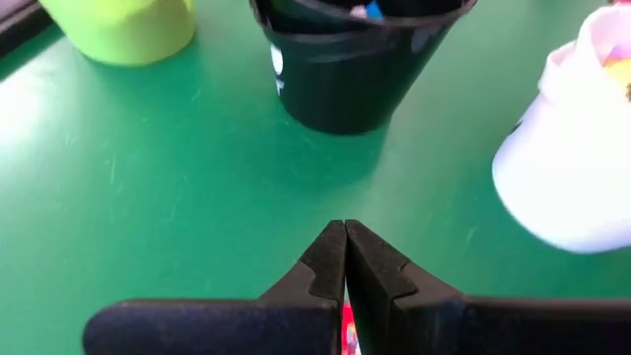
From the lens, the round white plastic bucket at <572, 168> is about 7.5 inches away.
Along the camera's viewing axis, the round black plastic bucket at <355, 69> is 7.6 inches out.
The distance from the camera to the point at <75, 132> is 9.5 inches.
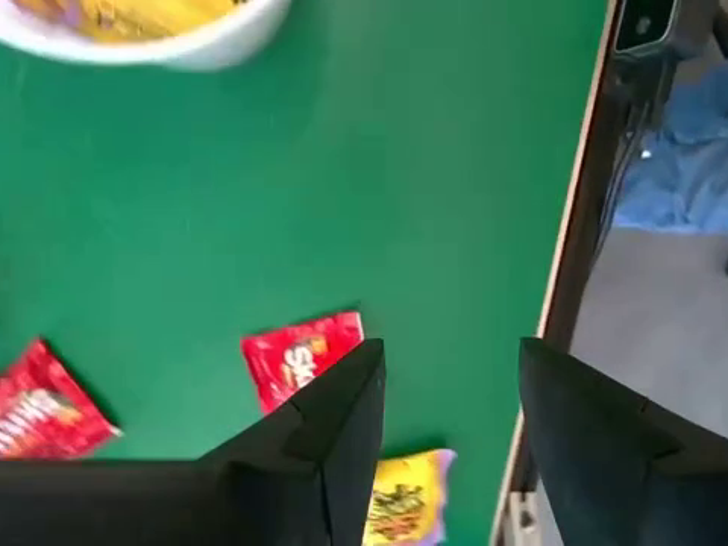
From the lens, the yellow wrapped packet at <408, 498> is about 12.2 inches away.
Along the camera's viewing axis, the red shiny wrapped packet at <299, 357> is 11.8 inches out.
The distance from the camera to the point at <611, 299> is 46.2 inches.
